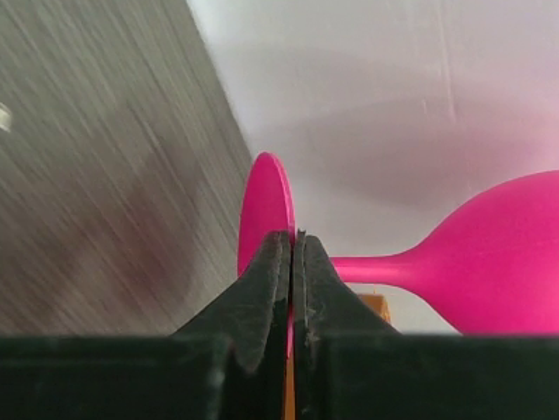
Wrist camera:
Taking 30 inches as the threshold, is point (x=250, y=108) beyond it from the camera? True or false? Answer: false
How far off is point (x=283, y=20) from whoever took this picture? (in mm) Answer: 248 millimeters
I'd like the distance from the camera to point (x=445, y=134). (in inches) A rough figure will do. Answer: 11 inches
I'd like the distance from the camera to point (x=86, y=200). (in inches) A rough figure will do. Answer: 7 inches
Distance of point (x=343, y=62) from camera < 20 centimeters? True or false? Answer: false
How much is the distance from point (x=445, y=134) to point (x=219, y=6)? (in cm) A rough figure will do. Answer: 12 centimeters
